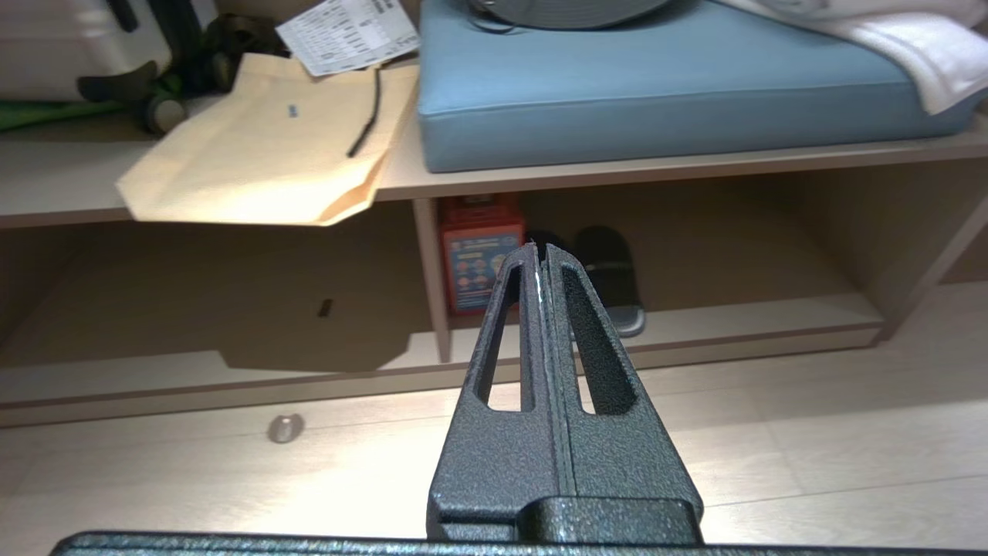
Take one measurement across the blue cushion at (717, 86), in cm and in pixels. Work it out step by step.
Real size ≈ 60.2 cm
Edges: (421, 86), (913, 86)
Size in the image = 913 - 421 = 492 px
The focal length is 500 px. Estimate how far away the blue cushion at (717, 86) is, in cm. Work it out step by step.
Distance = focal length × real size / size in the image = 500 × 60.2 / 492 = 61.2 cm
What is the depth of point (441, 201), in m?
0.847
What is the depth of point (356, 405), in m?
0.877
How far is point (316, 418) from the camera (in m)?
0.861
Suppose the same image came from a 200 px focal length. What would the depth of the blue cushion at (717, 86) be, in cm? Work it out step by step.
Distance = focal length × real size / size in the image = 200 × 60.2 / 492 = 24.5 cm
